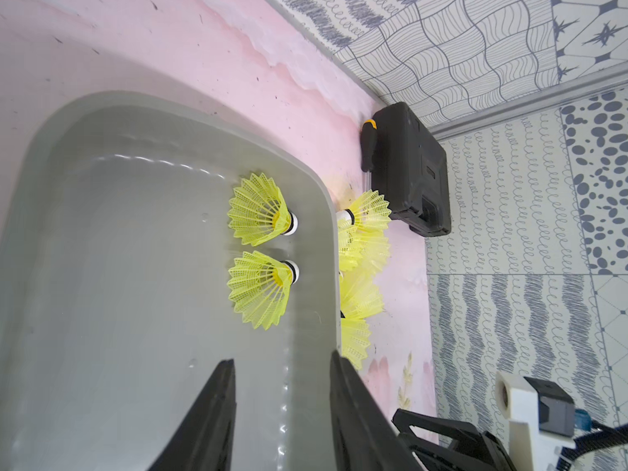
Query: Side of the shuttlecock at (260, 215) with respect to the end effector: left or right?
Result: left
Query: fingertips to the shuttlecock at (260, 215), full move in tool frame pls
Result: Left 0.9 in, down 1.4 in, forward 7.5 in.
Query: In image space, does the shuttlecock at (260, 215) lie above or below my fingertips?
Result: Above.
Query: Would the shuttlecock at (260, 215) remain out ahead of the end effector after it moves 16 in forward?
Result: No.
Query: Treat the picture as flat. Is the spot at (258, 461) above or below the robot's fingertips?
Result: Below.
